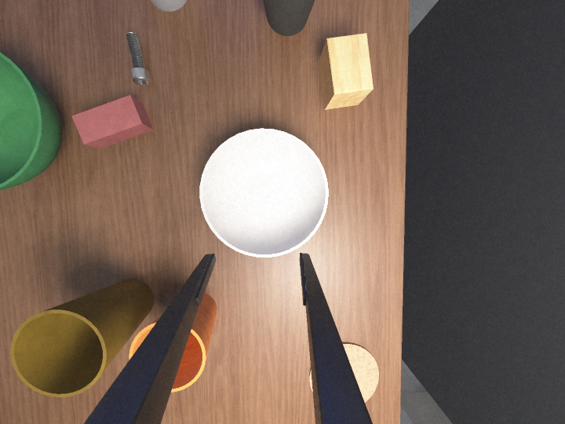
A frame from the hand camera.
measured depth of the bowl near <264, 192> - 28 cm
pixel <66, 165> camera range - 27 cm
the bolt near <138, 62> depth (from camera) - 26 cm
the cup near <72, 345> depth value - 23 cm
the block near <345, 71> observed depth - 24 cm
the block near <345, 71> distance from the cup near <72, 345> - 40 cm
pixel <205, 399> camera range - 30 cm
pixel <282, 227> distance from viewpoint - 28 cm
